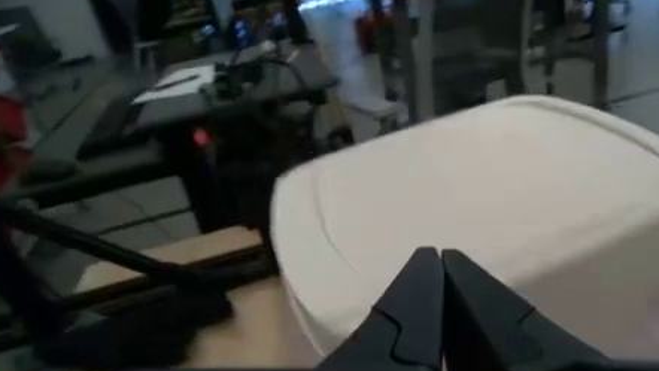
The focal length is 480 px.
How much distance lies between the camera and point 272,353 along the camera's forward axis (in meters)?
0.636

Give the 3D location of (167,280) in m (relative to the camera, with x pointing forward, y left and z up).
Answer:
(0.756, 0.240, -0.143)

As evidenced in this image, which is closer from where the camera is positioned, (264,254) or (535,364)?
(535,364)

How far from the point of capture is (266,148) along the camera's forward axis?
25.40 inches

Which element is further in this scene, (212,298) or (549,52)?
(549,52)

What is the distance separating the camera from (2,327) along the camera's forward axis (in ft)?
2.537

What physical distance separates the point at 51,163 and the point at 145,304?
0.580 metres

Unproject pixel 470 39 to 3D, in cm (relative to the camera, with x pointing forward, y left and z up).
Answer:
(147.6, -44.5, 46.0)

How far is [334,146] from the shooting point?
0.659 m

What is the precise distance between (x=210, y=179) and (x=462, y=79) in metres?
0.856

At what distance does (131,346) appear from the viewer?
66.8cm

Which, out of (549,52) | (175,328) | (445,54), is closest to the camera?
(175,328)

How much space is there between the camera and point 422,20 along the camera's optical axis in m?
1.393

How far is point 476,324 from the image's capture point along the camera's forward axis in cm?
6.7

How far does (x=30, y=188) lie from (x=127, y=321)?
0.578 meters

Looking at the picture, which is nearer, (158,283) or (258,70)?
(158,283)

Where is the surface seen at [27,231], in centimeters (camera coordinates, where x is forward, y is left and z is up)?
(69.0, 39.9, -6.2)

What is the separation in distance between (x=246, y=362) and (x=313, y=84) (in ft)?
2.108

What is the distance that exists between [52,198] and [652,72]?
3693mm

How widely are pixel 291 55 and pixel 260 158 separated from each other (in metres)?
0.750

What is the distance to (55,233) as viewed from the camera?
69.5 centimetres

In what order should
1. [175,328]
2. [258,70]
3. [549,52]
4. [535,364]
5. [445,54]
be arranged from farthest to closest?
[549,52] > [445,54] > [258,70] > [175,328] > [535,364]

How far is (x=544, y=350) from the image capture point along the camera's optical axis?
58 mm
